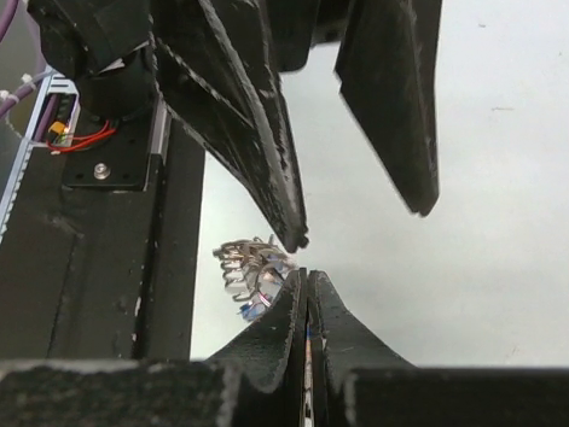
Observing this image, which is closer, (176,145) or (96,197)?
(96,197)

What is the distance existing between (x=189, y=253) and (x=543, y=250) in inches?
12.39

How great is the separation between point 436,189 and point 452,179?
1.031ft

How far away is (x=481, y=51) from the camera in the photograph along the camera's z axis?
0.549 m

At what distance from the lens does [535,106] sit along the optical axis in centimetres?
50.5

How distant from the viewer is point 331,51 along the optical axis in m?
0.543

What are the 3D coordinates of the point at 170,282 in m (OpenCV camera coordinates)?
(-0.092, 0.057, 0.391)

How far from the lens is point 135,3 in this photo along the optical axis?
0.373 metres

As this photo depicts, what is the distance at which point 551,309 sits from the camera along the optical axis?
1.255 feet

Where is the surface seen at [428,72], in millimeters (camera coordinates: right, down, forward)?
(47, -46, 151)

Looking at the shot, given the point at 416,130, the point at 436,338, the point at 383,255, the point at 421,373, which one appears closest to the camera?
the point at 421,373

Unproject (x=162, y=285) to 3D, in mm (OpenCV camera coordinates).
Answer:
(-99, 59, 390)

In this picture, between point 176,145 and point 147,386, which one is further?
point 176,145

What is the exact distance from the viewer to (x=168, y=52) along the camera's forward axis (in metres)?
0.162

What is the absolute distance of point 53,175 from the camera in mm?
435

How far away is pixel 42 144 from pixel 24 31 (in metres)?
0.174

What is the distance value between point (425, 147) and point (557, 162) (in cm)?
39.1

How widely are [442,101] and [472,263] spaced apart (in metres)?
0.193

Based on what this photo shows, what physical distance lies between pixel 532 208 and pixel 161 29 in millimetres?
396

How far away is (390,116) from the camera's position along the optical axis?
16.2cm

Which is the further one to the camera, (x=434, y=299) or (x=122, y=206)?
(x=122, y=206)

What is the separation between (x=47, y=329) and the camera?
36.2 cm

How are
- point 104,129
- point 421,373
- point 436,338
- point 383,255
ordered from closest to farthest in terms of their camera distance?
point 421,373 < point 436,338 < point 383,255 < point 104,129
